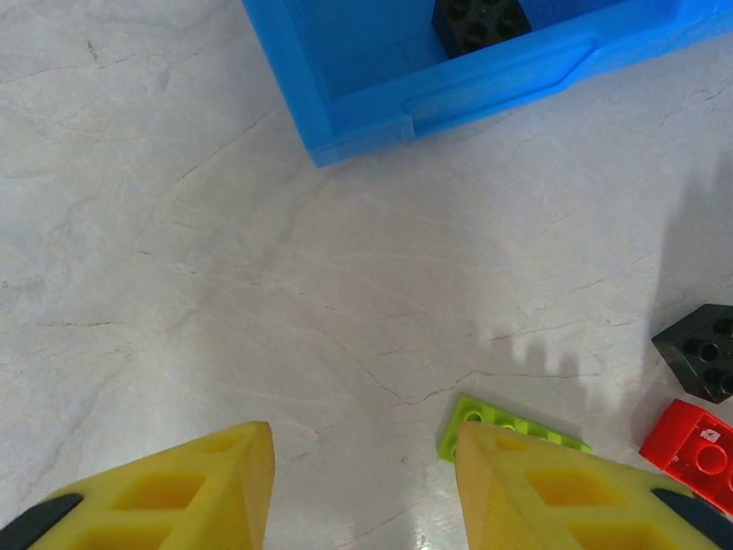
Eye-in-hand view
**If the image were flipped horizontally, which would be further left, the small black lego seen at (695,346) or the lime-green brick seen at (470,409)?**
the small black lego

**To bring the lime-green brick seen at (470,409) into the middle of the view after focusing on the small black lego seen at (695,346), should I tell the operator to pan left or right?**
left

